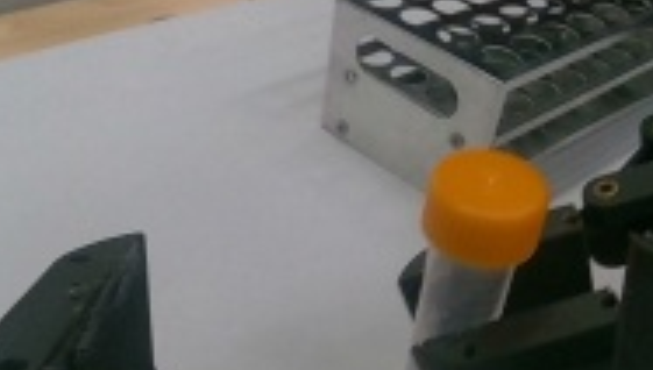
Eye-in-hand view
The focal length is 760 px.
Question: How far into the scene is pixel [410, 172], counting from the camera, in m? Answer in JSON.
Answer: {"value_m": 0.380}

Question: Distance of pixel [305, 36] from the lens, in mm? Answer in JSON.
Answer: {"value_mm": 508}

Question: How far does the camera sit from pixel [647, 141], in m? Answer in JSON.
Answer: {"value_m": 0.172}

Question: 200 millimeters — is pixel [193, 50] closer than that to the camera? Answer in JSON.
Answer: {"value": false}

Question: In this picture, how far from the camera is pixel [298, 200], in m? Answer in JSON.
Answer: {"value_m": 0.362}

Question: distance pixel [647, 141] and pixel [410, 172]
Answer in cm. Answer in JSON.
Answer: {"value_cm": 21.0}

